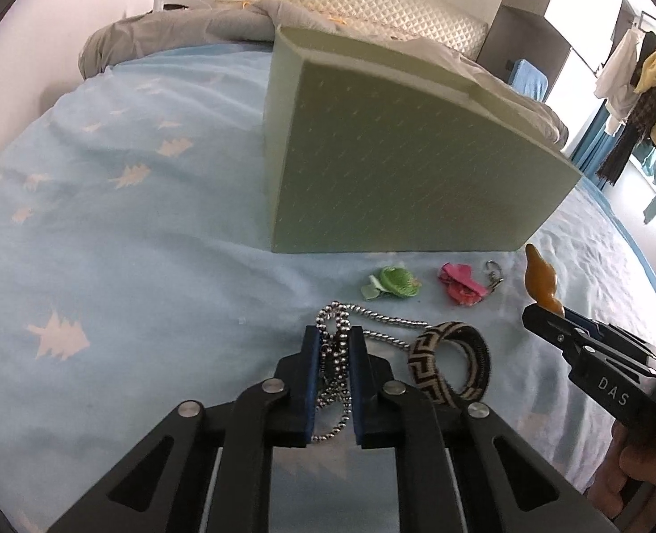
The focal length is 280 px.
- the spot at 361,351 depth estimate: 10cm
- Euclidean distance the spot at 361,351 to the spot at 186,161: 20cm
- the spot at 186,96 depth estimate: 28cm
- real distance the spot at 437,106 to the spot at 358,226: 8cm
